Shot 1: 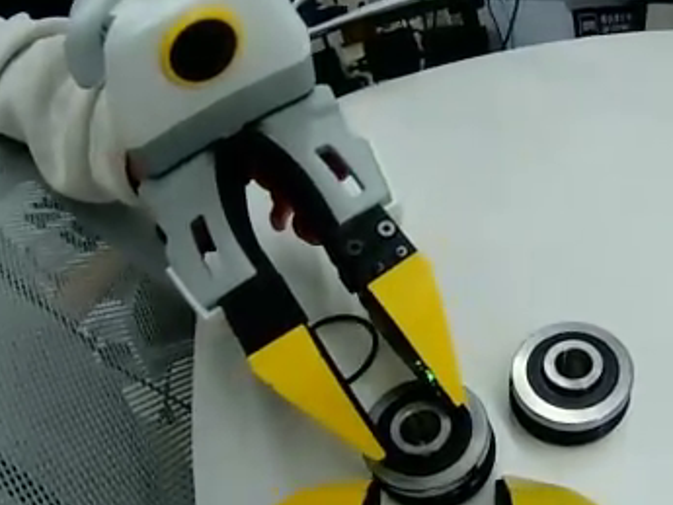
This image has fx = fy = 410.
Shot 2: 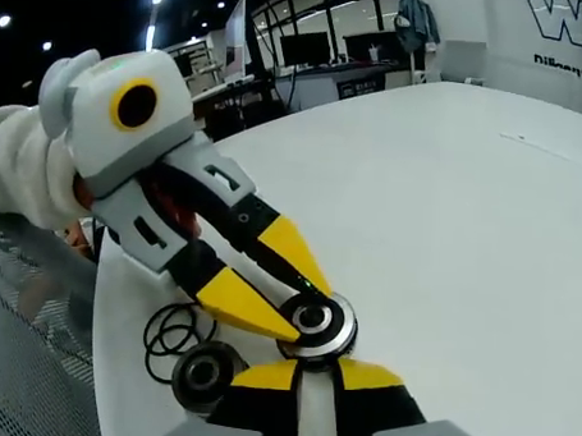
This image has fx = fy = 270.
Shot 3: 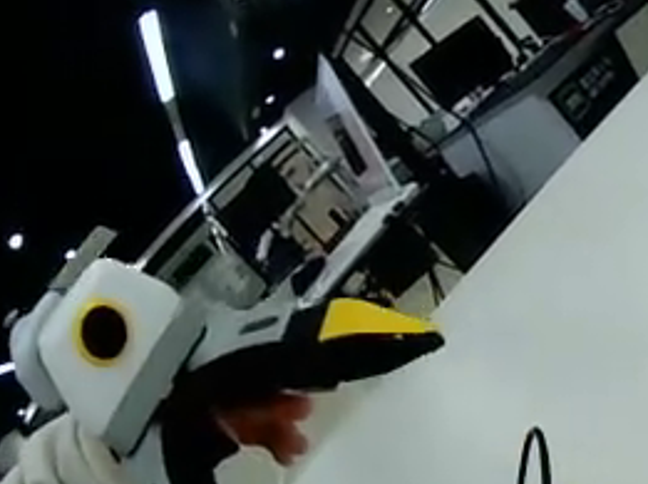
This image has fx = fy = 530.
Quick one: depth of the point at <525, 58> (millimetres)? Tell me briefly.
About 2685 millimetres from the camera.
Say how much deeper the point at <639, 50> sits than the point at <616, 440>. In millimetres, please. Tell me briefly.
Just about 1700 millimetres.
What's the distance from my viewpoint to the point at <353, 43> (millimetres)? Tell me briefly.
Estimated at 5218 millimetres.
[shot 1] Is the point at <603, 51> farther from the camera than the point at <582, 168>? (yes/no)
Yes
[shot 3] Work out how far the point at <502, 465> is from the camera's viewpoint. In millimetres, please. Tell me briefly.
Looks like 298 millimetres.
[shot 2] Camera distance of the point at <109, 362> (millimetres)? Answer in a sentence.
It's 144 millimetres away.
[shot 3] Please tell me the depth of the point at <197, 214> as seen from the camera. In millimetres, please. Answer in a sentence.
The depth is 5236 millimetres.
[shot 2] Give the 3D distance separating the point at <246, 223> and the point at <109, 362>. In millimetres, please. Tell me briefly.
149 millimetres
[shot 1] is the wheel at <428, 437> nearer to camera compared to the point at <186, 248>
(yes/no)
Yes
